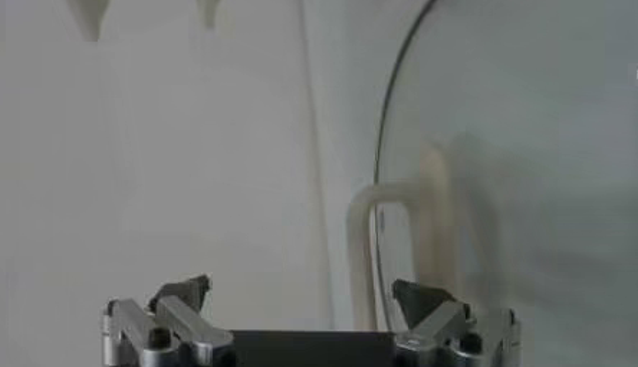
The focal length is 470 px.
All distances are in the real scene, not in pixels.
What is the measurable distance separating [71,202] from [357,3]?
1.187 ft

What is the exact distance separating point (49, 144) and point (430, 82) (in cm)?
41.8

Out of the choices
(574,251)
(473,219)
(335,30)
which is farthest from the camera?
(335,30)

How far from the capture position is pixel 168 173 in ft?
1.698

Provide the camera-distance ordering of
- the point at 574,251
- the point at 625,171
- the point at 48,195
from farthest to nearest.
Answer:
the point at 48,195 → the point at 574,251 → the point at 625,171

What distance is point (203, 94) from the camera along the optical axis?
53.0 centimetres

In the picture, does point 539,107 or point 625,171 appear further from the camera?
point 539,107

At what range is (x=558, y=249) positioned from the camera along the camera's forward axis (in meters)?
0.202

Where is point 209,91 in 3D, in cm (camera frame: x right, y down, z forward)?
(-12.7, -10.5, 53.1)

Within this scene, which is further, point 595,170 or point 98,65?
point 98,65

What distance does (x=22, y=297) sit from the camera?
1.577 feet

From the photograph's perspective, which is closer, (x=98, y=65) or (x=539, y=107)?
(x=539, y=107)

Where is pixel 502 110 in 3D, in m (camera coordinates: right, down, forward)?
(0.085, -0.034, 0.227)

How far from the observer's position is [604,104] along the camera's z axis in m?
0.174

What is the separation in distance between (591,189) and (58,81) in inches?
20.32

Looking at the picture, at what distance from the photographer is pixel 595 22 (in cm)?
17.3

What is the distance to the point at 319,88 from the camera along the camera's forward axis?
510 mm

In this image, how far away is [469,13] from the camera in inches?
9.53

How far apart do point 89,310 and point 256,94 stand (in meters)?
0.299

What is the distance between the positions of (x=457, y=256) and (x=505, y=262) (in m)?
0.054

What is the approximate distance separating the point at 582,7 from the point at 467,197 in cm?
11.8

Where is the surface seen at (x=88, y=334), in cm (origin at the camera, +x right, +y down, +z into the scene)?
(-24.8, 16.2, 49.1)

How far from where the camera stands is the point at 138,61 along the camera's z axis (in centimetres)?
51.8
